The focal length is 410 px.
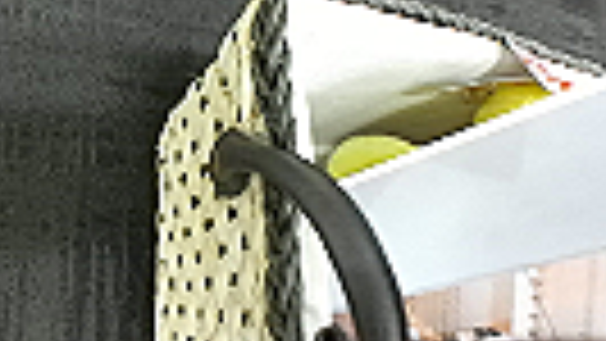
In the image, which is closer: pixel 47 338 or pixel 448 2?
pixel 47 338

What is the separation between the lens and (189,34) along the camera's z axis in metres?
0.38

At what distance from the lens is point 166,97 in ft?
1.17

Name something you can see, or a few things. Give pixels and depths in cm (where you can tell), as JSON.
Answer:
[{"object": "basket", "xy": [207, 275]}, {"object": "dark grey carpet floor", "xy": [25, 175], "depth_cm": 29.1}]

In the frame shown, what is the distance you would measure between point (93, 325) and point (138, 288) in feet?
0.14

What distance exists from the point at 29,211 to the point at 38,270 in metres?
0.04

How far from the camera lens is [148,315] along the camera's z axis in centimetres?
32.4

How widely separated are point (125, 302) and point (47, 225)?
3.33 inches

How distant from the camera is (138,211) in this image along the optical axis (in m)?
0.33

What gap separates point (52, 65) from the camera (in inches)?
12.21

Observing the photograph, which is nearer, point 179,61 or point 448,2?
point 179,61

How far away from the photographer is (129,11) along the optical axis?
34.8 centimetres

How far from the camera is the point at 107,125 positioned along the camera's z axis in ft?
1.07

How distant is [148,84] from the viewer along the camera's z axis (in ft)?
1.14

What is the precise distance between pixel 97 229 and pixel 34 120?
0.10 m

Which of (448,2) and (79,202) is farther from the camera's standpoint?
(448,2)

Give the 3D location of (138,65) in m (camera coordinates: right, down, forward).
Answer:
(-0.143, -0.091, 0.347)

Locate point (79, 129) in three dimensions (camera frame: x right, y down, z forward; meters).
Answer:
(-0.178, -0.033, 0.315)
